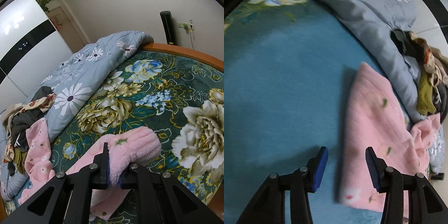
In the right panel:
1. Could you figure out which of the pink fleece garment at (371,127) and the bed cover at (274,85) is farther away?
the pink fleece garment
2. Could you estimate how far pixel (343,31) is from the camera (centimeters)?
21.0 centimeters
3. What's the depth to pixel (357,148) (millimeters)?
141 millimeters
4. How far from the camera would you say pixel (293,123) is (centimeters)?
12.7 centimeters
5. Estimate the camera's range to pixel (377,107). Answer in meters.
0.162 meters
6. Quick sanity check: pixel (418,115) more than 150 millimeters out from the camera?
yes
